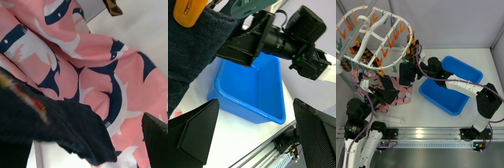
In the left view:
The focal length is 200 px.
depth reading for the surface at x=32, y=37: 0.270 m.
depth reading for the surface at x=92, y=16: 0.584 m.
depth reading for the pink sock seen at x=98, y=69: 0.369 m.
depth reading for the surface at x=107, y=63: 0.360 m.
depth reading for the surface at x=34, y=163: 0.415 m.
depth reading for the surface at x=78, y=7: 0.319 m.
